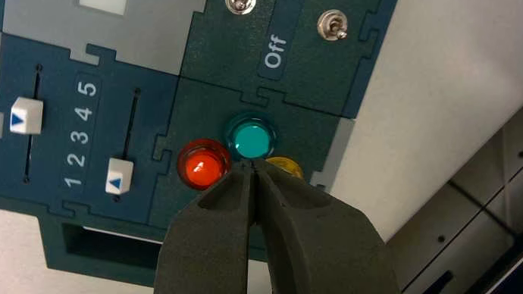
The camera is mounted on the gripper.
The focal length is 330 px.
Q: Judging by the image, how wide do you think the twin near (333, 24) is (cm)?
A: 1.7 cm
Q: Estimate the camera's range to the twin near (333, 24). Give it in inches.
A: 7.4 in
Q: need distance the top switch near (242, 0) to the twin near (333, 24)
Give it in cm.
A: 5.4 cm
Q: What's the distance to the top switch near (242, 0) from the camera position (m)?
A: 0.183 m
